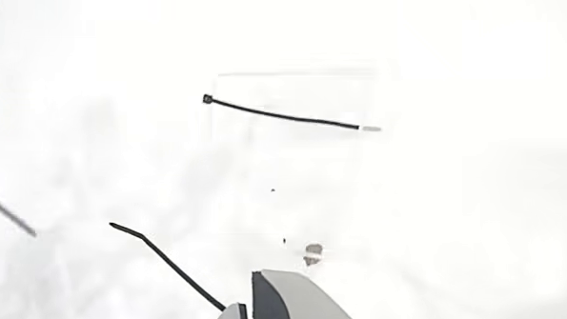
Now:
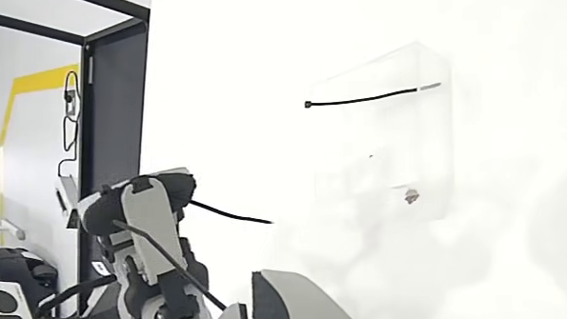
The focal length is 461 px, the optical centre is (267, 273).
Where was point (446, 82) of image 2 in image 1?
[382, 127]
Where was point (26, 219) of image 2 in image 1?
out of view
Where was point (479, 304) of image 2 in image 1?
out of view
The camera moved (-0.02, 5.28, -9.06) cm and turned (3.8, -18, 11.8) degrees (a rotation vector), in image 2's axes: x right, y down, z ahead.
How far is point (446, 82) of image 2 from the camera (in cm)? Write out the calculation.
Same point in image 1: (382, 127)
Lens distortion: too large to triangulate
Depth by eye ≈ 32.5 cm
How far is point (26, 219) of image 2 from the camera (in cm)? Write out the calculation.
Same point in image 1: out of view, so can't triangulate
Depth by eye ≈ 286.3 cm
